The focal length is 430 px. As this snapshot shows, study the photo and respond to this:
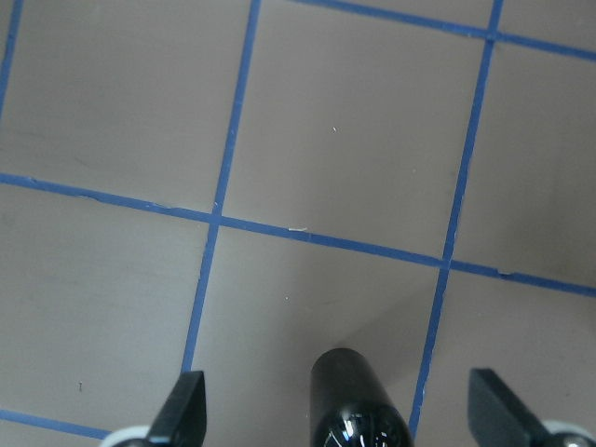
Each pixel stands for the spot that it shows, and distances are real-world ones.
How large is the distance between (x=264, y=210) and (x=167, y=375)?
0.646 feet

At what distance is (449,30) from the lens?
0.444 meters

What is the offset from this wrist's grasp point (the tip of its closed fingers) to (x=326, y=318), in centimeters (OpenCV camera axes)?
(1.3, 4.0, 28.4)

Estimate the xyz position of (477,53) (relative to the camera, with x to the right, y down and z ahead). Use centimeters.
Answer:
(18.1, -17.5, 44.4)

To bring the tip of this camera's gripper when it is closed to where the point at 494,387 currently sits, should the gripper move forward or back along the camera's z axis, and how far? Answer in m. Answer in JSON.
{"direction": "back", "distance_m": 0.031}

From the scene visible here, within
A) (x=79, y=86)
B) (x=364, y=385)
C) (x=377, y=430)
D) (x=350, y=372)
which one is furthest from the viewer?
(x=79, y=86)

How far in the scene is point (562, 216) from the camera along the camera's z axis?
445mm

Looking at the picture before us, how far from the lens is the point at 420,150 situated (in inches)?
17.50

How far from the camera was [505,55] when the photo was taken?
0.444 m

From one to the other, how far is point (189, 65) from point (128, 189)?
5.59 inches

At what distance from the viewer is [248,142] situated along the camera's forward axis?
1.455ft

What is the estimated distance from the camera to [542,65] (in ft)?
1.458

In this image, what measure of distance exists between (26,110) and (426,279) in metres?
0.449

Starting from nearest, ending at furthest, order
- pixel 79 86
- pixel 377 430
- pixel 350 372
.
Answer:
1. pixel 377 430
2. pixel 350 372
3. pixel 79 86

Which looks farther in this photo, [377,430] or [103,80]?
[103,80]

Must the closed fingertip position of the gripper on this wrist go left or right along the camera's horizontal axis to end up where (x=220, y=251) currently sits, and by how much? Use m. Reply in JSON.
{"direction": "left", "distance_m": 0.096}

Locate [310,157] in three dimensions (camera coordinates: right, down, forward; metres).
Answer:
(0.009, -0.067, 0.444)

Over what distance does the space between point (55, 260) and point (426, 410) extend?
413 mm

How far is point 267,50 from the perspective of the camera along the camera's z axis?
1.454 ft

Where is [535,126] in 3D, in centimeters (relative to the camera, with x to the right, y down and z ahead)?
(24.1, -10.0, 44.5)

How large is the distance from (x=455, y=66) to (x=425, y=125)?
0.225ft

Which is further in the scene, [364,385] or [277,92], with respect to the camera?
[277,92]

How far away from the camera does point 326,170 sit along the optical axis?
0.444 metres

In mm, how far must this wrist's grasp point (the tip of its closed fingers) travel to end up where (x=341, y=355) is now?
270

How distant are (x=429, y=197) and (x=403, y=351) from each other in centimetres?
16.1

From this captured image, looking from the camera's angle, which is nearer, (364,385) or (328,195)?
(364,385)

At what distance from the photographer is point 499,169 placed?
1.459 ft
